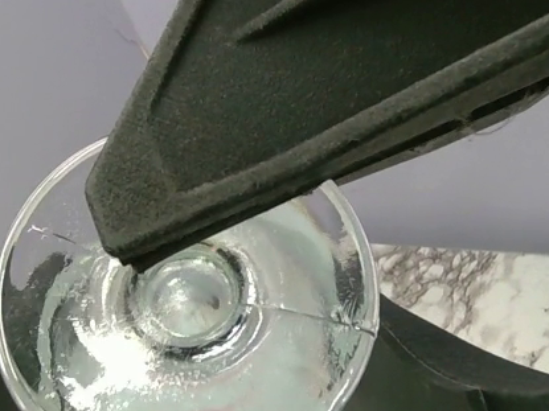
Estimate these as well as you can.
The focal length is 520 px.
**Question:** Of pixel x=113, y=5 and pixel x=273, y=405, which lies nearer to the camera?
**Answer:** pixel x=273, y=405

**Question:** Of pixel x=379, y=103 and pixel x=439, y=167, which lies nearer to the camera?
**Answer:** pixel x=379, y=103

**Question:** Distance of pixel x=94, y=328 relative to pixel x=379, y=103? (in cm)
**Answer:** 6.3 centimetres

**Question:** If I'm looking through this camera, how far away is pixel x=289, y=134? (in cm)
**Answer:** 7.5 centimetres

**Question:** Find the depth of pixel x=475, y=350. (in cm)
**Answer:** 8.9 centimetres

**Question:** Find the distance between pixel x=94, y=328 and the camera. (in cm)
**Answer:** 9.2 centimetres

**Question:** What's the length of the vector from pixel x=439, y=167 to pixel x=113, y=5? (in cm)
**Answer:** 52.1 centimetres

